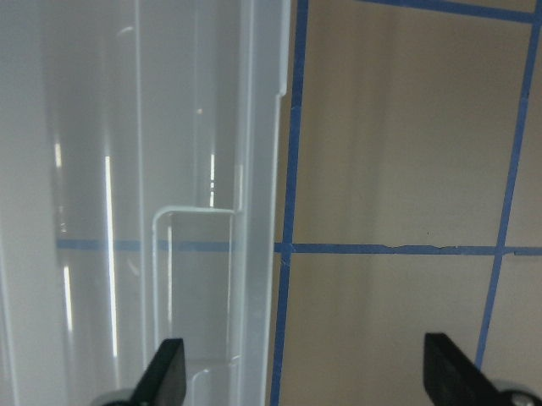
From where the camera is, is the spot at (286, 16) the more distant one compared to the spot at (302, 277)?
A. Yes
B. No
B
